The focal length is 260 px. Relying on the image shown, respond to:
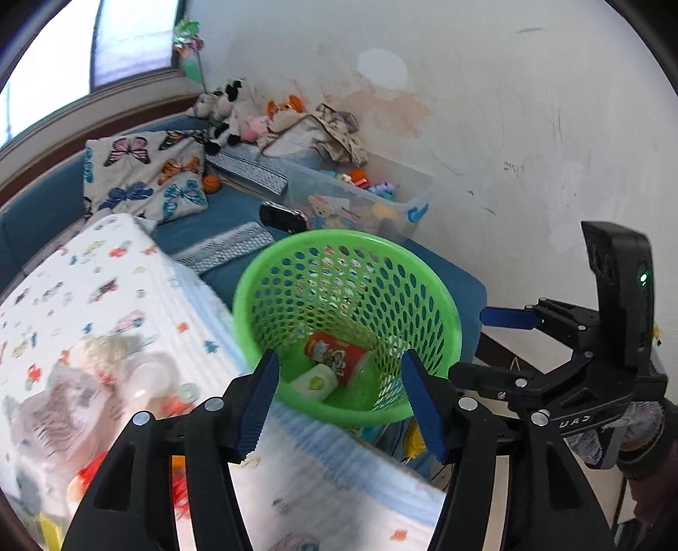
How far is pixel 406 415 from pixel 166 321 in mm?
266

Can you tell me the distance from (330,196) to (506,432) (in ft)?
2.38

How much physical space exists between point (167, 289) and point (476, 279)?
36.92 inches

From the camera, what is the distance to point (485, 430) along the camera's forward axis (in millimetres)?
60

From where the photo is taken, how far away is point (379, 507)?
153mm

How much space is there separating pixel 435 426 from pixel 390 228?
2.196ft

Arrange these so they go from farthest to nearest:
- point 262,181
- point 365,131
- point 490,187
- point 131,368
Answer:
point 262,181
point 365,131
point 490,187
point 131,368

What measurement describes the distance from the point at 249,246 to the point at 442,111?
2.468ft

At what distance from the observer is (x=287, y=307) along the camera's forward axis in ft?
1.35

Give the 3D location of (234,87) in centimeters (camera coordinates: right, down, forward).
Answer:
(-45.8, -89.8, 83.9)

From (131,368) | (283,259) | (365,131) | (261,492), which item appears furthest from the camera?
(365,131)

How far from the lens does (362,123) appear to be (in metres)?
0.81

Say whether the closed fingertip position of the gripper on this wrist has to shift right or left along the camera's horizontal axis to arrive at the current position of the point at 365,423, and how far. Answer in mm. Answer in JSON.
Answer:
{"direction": "right", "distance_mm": 25}

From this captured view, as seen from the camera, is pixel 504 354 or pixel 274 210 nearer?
pixel 274 210

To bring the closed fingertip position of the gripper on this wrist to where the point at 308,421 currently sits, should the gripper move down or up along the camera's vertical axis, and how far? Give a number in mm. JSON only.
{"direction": "down", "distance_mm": 77}

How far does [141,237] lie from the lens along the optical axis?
0.33 metres

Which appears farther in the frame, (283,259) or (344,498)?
(283,259)

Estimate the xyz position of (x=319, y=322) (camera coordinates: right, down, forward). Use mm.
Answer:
(-34, 64, 492)

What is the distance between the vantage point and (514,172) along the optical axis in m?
0.60

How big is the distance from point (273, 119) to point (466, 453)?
3.789ft

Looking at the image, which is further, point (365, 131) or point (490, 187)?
point (365, 131)

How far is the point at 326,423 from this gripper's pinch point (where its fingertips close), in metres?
0.11

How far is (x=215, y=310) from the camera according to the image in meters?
0.27

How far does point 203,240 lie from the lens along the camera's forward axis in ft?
2.63

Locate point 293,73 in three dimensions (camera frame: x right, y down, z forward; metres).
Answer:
(-0.184, -0.905, 0.809)

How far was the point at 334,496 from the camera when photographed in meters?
0.16

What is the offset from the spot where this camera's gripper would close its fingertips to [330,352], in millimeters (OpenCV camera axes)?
(-13, 76, 316)
